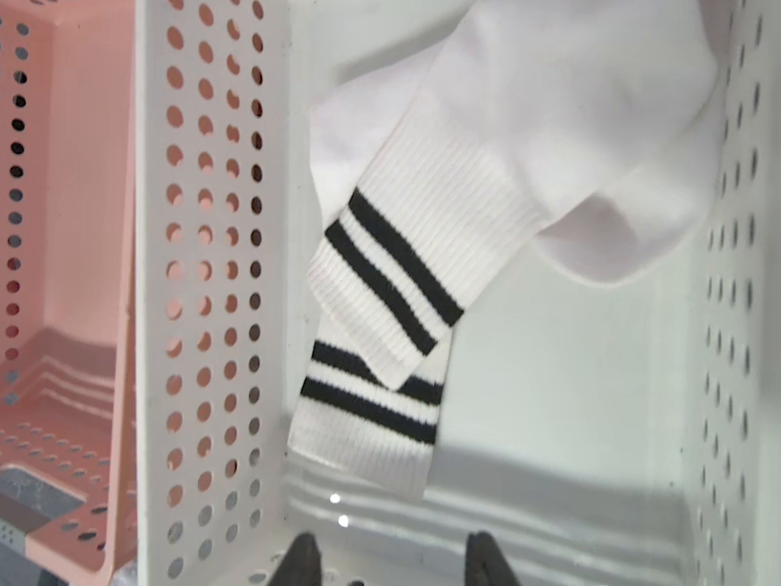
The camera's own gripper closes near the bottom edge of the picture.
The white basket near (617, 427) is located 0.13 meters from the end effector's fingertips.
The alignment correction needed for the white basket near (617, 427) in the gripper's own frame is 0.09 meters to the right and 0.05 meters down.
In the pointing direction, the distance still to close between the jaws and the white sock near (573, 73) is 0.12 meters.
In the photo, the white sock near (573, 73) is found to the right of the gripper.
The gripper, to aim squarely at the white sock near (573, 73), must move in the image up.
